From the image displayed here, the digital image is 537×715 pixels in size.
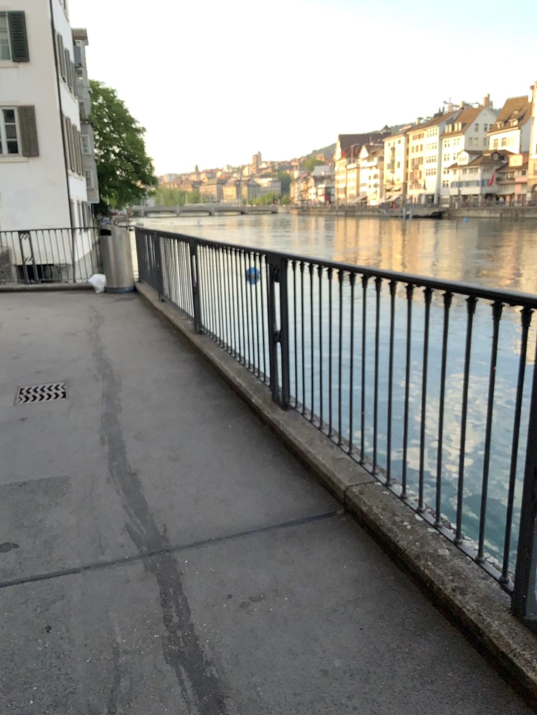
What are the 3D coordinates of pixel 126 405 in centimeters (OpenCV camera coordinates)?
(-107, 37, 449)

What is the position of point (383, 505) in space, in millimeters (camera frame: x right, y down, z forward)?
(489, 647, 2592)

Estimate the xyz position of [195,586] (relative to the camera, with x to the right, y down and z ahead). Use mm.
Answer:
(-283, 886, 2305)

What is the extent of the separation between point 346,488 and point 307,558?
0.44 metres

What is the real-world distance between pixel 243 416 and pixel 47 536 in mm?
1733

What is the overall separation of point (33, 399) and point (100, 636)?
3.02 m

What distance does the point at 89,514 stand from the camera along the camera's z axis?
287 cm

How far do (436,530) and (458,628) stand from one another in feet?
1.27

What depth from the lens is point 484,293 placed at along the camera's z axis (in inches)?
73.5

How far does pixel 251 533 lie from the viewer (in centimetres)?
266

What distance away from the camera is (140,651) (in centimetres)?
198

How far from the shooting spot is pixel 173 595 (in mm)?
2262

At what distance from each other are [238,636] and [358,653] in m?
0.40

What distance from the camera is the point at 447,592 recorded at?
2.05 m

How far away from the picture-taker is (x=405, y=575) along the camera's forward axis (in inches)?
91.5

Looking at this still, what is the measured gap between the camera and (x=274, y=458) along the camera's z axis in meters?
3.46

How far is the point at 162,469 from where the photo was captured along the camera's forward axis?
131 inches
